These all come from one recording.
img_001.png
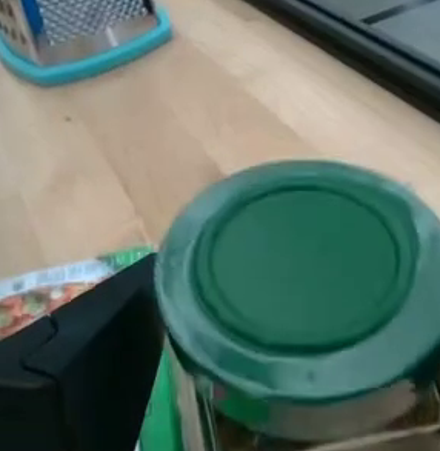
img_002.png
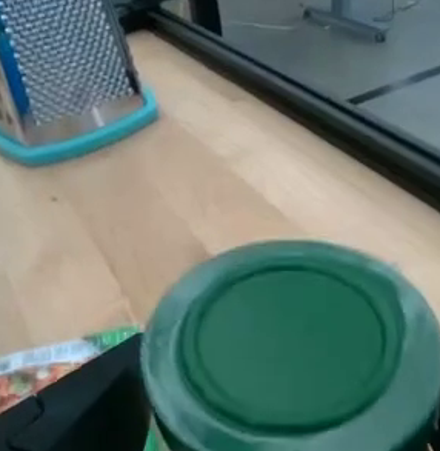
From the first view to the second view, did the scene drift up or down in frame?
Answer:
down
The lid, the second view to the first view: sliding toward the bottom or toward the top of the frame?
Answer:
toward the top
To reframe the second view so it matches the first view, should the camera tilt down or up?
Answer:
down
